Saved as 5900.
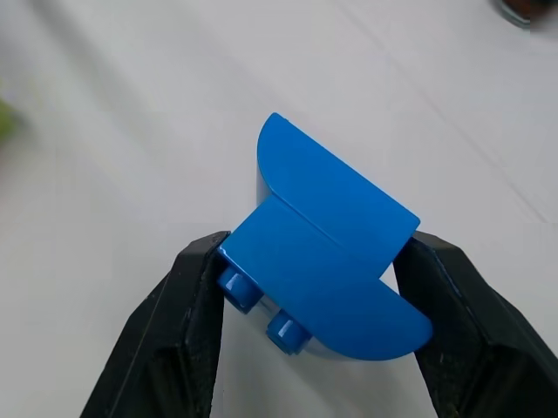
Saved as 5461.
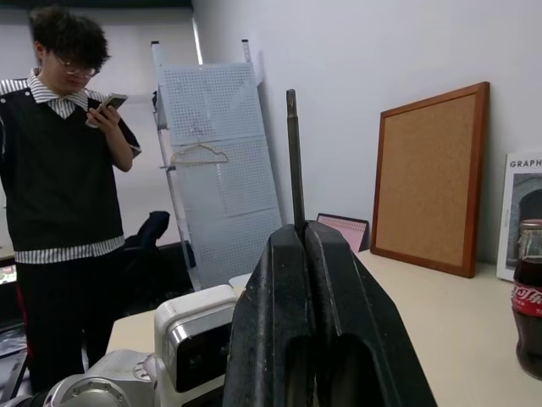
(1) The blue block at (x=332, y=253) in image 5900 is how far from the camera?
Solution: The image puts the blue block at (x=332, y=253) in image 5900 at a depth of 7.4 cm.
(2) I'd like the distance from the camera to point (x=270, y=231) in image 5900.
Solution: The estimated depth of point (x=270, y=231) in image 5900 from the camera is 7.6 cm.
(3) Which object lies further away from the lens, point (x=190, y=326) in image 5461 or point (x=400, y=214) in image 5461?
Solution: Comparing point (x=400, y=214) in image 5461 and point (x=190, y=326) in image 5461, the more distant object is point (x=400, y=214) in image 5461.
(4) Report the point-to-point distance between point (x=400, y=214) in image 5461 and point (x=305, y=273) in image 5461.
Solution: The distance of point (x=400, y=214) in image 5461 from point (x=305, y=273) in image 5461 is about 80.5 cm.
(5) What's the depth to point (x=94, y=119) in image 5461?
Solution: Looking through the camera, point (x=94, y=119) in image 5461 is about 101.6 cm away.
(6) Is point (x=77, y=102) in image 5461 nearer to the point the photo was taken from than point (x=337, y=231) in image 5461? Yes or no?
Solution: No.
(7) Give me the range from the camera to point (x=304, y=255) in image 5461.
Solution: Seen from the camera, point (x=304, y=255) in image 5461 lies at a depth of 7.7 cm.
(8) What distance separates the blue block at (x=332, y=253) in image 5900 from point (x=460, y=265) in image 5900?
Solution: The straight-line distance between the blue block at (x=332, y=253) in image 5900 and point (x=460, y=265) in image 5900 is 2.7 cm.
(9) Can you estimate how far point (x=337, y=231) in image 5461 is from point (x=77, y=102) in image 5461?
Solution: Point (x=77, y=102) in image 5461 and point (x=337, y=231) in image 5461 sit about 117.5 cm from each other.
